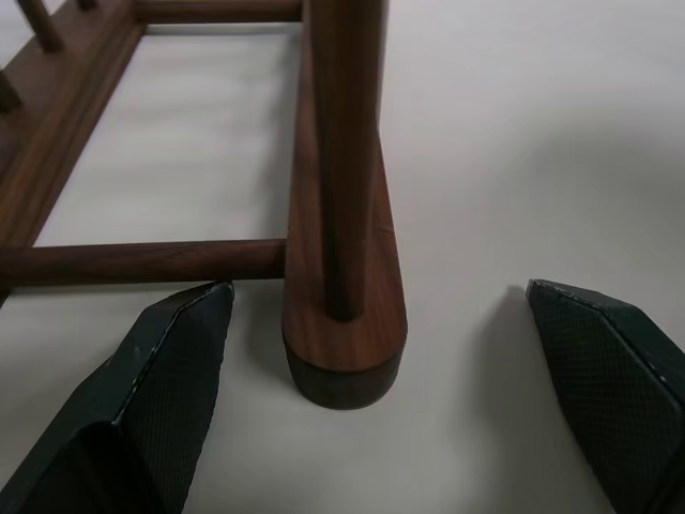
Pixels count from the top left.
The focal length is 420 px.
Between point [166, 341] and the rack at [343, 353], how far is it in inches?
1.2
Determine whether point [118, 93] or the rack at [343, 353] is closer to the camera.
rack at [343, 353]
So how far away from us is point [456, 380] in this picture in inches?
3.8
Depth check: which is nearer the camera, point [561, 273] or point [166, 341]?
point [166, 341]
